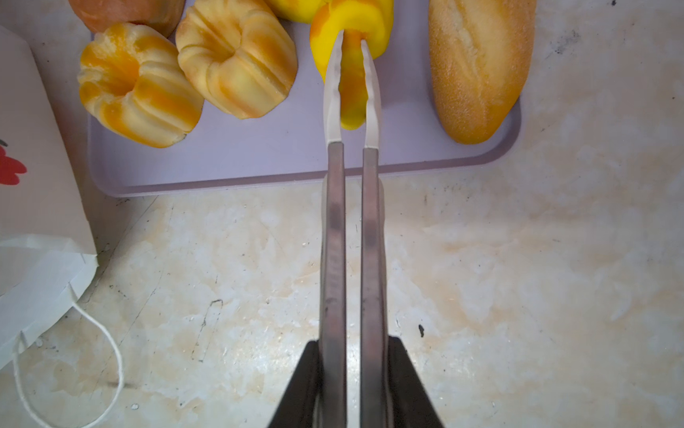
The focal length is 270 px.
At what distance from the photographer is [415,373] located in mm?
78

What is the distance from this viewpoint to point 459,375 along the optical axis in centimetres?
20.6

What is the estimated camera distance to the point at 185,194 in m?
0.252

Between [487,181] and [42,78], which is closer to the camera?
[487,181]

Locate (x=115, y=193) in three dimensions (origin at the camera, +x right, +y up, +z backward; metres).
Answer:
(-0.214, 0.018, -0.255)

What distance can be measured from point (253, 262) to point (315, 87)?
15.3cm

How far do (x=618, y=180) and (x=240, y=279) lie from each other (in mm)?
307

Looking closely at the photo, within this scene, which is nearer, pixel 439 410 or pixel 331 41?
pixel 331 41

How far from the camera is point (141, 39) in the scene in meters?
0.207

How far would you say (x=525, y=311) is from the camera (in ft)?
0.652

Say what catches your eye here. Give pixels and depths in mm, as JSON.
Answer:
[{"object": "yellow twisted fake bread", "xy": [354, 36], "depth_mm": 152}, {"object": "baguette", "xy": [477, 57], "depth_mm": 165}]

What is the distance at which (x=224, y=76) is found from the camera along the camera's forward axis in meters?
0.195

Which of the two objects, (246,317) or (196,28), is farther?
(246,317)

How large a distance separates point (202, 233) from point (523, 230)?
0.887ft

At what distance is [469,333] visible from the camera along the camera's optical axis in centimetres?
20.6

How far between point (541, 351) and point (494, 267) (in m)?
0.065

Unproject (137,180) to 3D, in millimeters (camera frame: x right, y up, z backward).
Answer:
(-195, 30, -258)

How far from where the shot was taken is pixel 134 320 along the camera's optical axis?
0.849 feet
